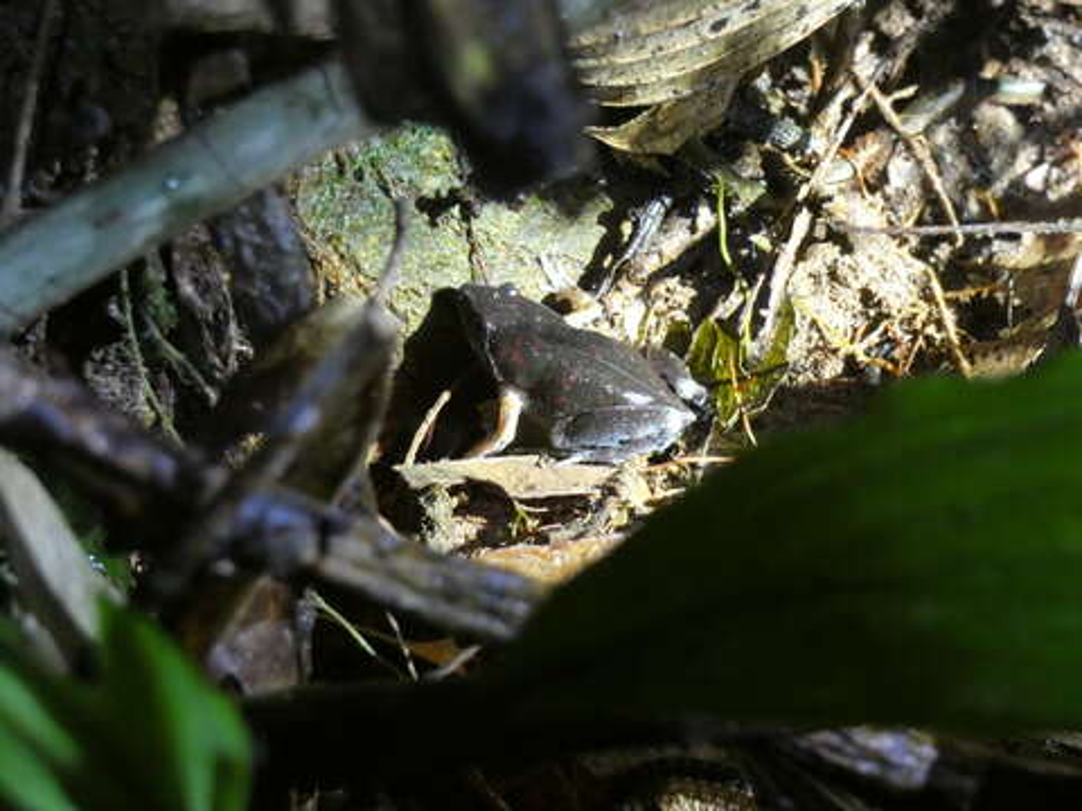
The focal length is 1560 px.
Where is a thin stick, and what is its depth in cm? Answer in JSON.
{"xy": [916, 149], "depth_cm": 30.0}
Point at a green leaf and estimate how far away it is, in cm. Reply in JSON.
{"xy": [735, 366], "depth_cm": 28.9}
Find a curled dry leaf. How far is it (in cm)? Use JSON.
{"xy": [510, 476], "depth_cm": 27.3}
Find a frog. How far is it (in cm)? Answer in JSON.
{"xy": [571, 381], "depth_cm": 29.3}
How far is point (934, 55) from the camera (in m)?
0.30
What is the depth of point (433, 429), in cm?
27.8
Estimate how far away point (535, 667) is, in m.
0.16
